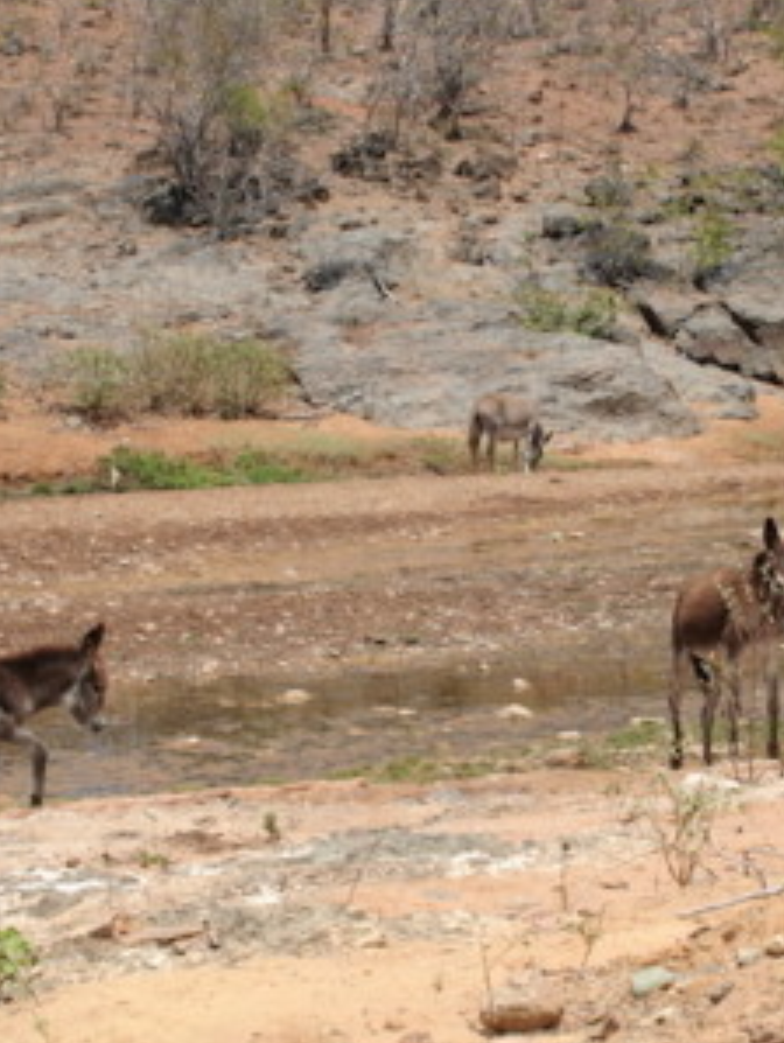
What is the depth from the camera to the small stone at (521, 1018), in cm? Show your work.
Opposite edges: (478, 1018), (564, 1012)
True span parallel to the image plane ≈ 31.0 cm
Span in the image = √((564 - 478)² + (1018 - 1012)²) = 86 px
Focal length ≈ 1770 px
Distance = focal length · true span / span in the image = 1770 · 31.0 / 86 = 638.0 cm
